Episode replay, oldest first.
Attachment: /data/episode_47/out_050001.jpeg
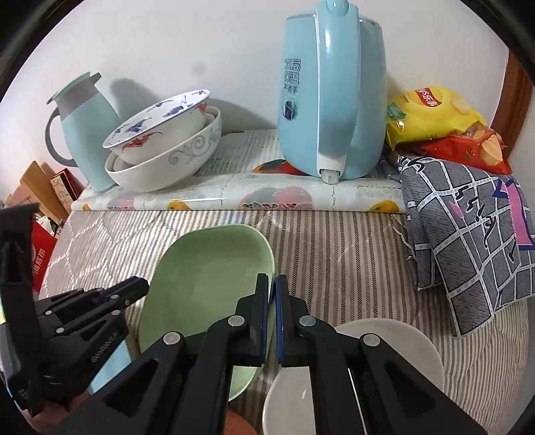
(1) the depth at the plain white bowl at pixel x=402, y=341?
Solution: 102mm
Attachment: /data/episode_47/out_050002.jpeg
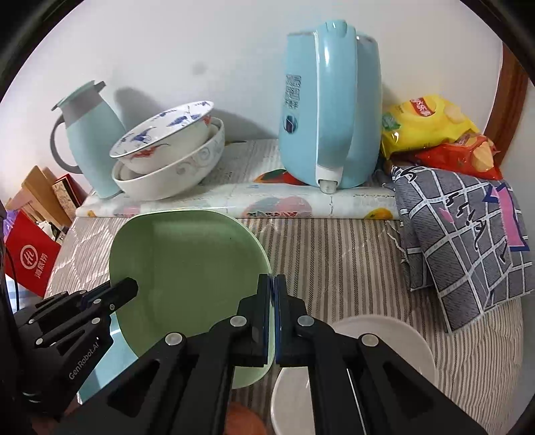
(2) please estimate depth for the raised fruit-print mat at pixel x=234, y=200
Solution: 246mm
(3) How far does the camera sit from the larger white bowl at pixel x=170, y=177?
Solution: 226mm
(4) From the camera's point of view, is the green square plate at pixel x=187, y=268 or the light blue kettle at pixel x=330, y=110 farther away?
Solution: The green square plate
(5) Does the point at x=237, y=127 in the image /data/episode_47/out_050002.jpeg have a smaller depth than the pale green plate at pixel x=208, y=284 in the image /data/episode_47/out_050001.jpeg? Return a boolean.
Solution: False
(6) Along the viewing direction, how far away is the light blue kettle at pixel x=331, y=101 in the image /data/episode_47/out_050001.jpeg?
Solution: 119mm
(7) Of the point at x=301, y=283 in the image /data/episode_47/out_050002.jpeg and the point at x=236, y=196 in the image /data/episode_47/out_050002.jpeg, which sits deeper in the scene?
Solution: The point at x=236, y=196 in the image /data/episode_47/out_050002.jpeg
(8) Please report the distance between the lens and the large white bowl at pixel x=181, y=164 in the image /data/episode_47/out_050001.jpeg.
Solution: 221mm
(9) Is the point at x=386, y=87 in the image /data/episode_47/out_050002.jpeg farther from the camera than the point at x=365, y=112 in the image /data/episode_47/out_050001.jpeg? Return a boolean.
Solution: True
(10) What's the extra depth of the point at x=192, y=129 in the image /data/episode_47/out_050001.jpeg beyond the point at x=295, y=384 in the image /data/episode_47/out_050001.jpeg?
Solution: 130mm
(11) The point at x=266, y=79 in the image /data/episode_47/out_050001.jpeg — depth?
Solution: 275mm
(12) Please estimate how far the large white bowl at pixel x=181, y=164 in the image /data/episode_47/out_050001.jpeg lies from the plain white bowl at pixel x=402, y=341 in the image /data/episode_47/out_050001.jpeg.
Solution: 275mm
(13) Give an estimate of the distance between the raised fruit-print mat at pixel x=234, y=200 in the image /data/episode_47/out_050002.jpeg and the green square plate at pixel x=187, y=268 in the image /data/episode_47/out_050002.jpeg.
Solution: 109mm
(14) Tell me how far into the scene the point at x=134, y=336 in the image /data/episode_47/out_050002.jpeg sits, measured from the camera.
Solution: 136mm
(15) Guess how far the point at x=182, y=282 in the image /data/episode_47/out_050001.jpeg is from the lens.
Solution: 184mm
